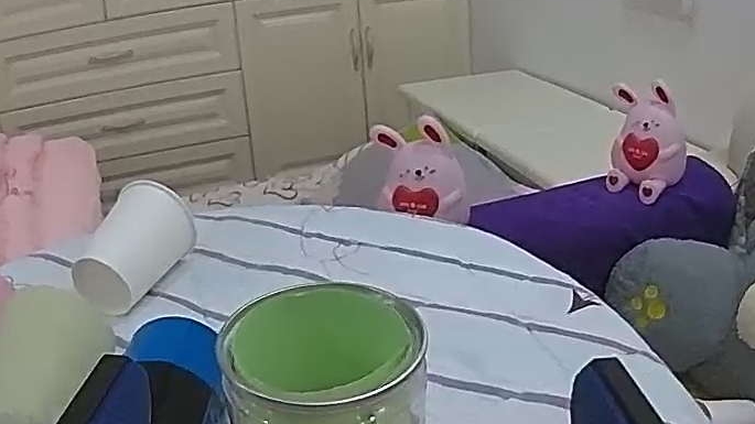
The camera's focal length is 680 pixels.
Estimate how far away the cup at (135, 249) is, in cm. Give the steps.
Actual size ≈ 6.1 cm
Edge pixels: (102, 220), (163, 274)
Size in the image = √((163 − 102)² + (274 − 220)²) = 81 px
Depth = focal length × actual size ÷ size in the image = 680 × 6.1 ÷ 81 = 51.2 cm
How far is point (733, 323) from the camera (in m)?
0.74
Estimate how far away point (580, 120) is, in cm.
155.9
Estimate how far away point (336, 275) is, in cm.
50.6
